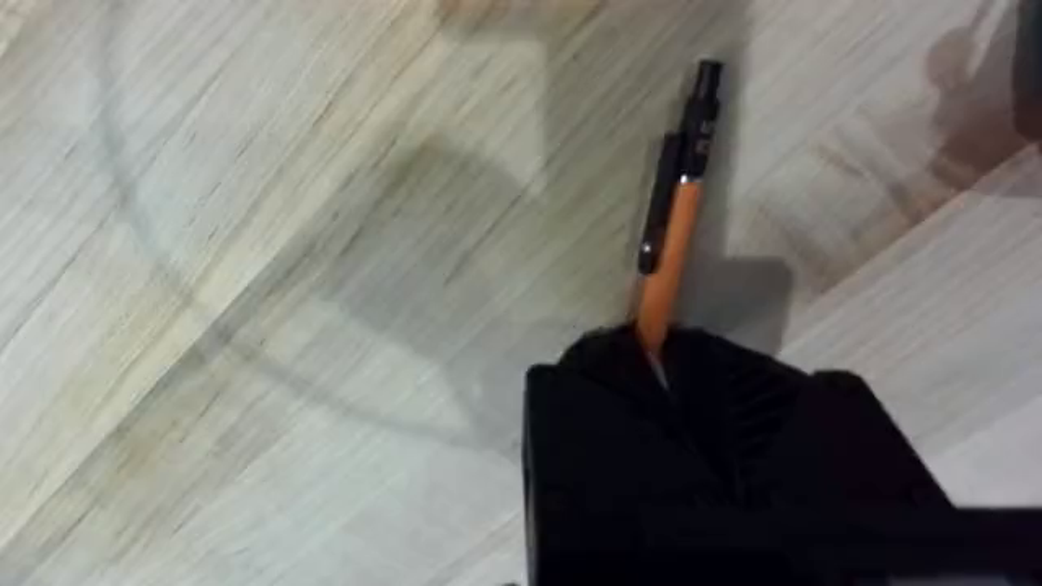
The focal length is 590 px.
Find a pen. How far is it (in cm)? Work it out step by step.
Pixel: (686, 144)
Edges: (652, 202), (695, 212)
Span in the image = √((695 − 652)² + (212 − 202)²) = 44 px
True span ≈ 1.3 cm
Depth = focal length × true span ÷ span in the image = 590 × 1.3 ÷ 44 = 17.4 cm
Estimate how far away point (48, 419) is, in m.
0.22
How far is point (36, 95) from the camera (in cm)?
17.5
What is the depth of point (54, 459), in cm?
23.1
